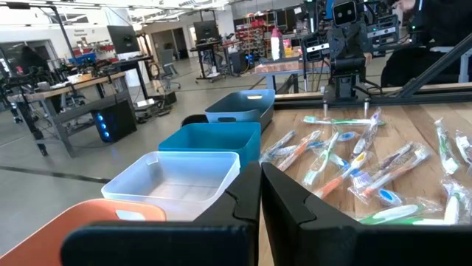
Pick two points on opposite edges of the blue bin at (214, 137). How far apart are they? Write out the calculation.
Actual size: about 20.3 cm
Opposite edges: (158, 146), (259, 146)
Size in pixels = 259 - 158 = 101 px
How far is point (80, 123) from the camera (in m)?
3.70
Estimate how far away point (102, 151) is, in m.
3.11
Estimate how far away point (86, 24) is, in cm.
448.1
